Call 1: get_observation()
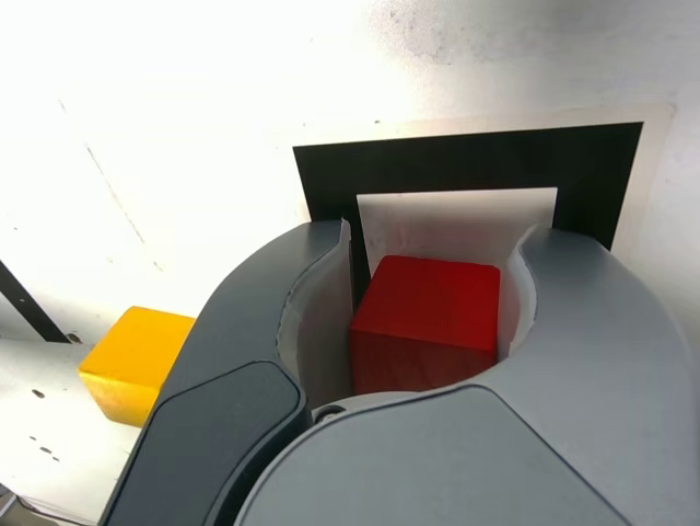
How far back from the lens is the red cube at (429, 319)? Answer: 121 mm
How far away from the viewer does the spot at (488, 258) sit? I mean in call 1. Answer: 146 mm
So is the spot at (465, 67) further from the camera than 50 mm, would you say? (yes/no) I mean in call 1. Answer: yes
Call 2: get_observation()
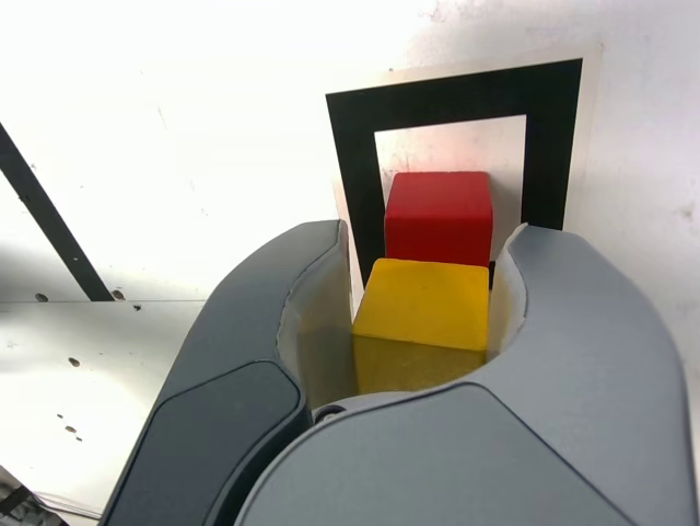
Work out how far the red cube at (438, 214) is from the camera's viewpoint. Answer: 159 mm
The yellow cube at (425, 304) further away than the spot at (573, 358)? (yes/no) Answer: yes
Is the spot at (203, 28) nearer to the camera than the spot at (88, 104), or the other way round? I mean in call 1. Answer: the spot at (203, 28)
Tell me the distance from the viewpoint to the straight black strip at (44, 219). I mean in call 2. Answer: 250 mm
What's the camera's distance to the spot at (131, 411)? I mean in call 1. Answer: 192 mm
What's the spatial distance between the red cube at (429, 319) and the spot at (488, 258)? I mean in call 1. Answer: 39 mm
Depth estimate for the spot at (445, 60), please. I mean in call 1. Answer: 111 mm
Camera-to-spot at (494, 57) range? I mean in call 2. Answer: 159 mm
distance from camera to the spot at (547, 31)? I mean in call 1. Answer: 102 mm
